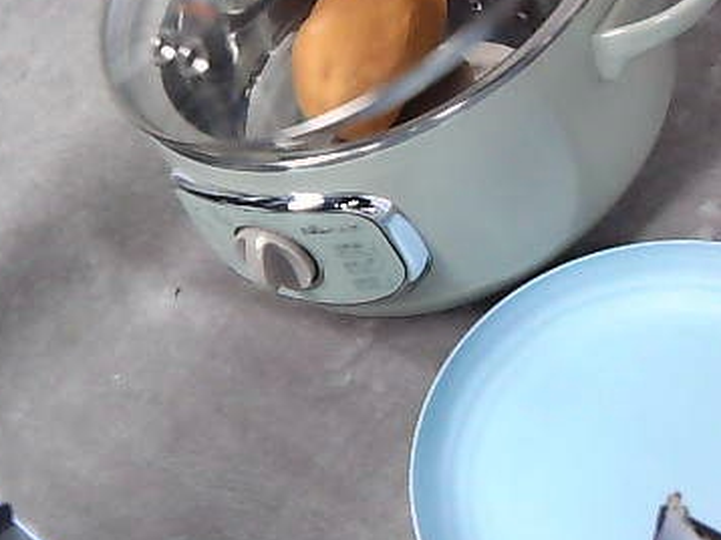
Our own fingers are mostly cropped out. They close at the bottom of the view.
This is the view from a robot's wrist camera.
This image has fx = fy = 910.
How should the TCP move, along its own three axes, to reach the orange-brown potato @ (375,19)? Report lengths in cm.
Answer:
1.7 centimeters right, 6.5 centimeters up, 32.9 centimeters forward
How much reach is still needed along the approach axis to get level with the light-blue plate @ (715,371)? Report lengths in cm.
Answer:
Around 23.7 centimeters
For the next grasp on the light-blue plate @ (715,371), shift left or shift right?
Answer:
Right
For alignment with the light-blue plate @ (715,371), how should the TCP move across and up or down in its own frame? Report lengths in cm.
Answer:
15.8 centimeters right, 7.3 centimeters down
